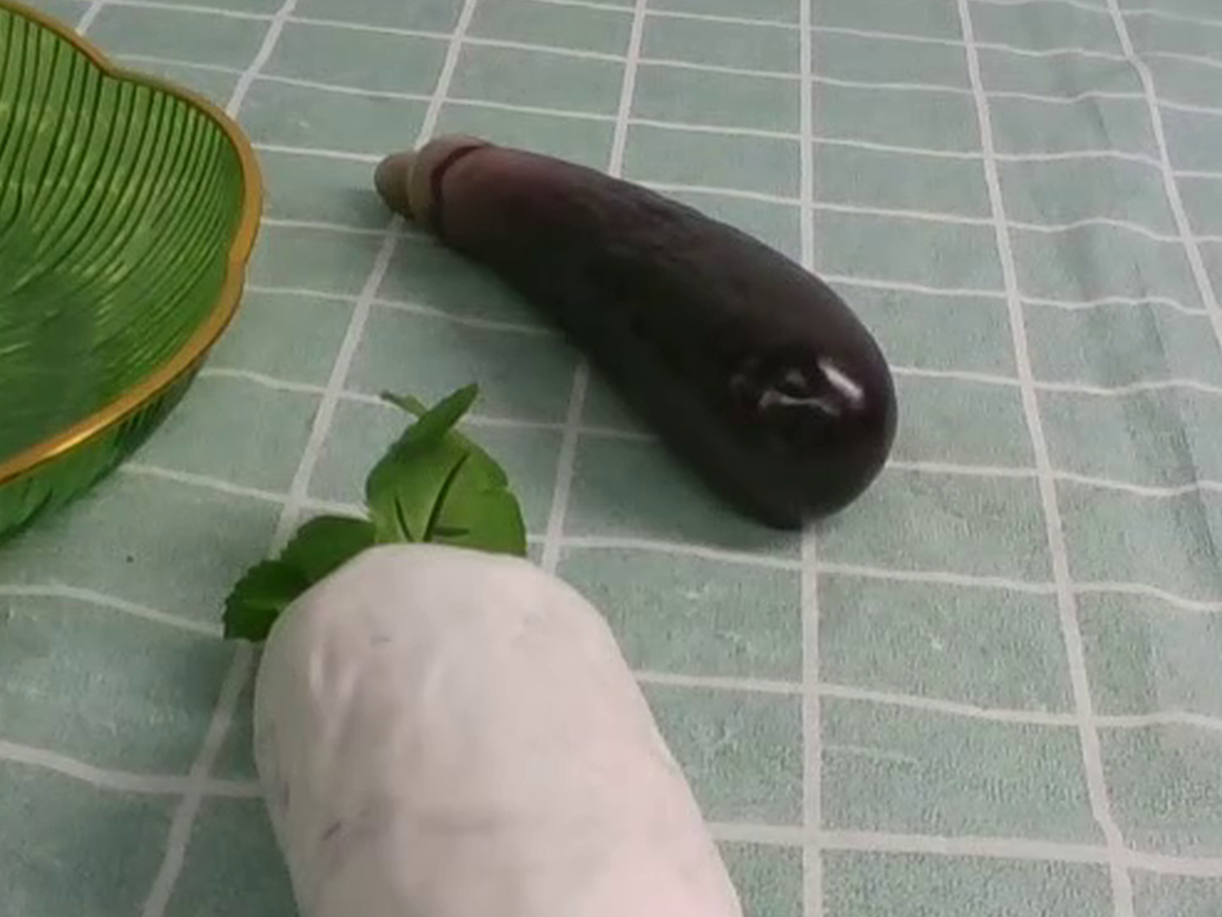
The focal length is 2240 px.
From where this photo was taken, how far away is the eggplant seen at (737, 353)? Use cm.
41.6
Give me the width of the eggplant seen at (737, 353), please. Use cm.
3.8
